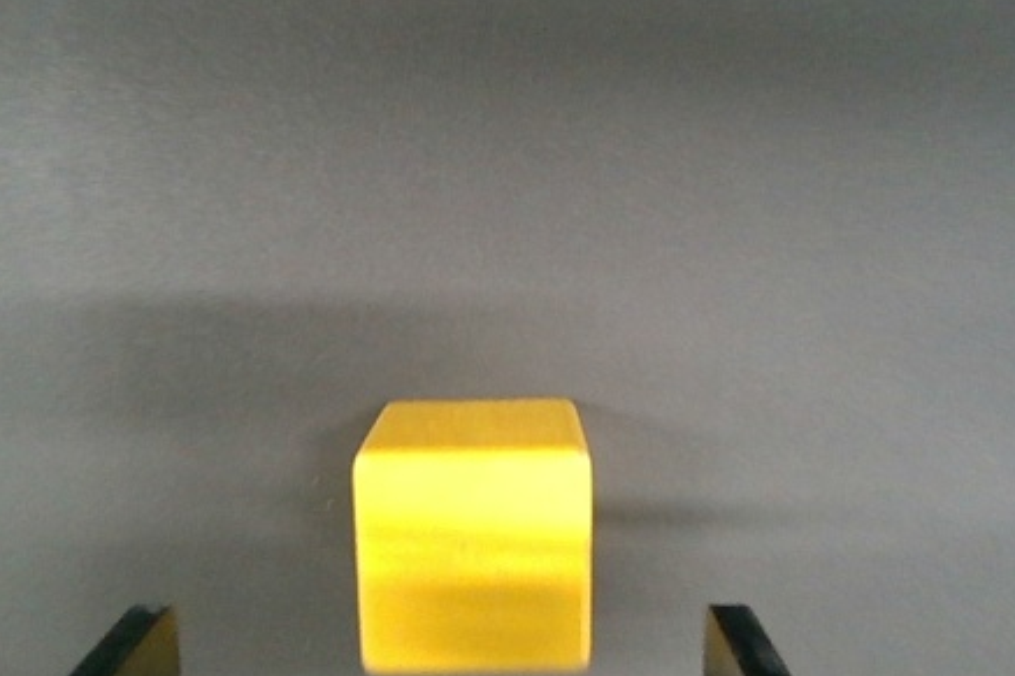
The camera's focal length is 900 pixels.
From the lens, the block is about 185 mm away.
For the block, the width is 48 mm.
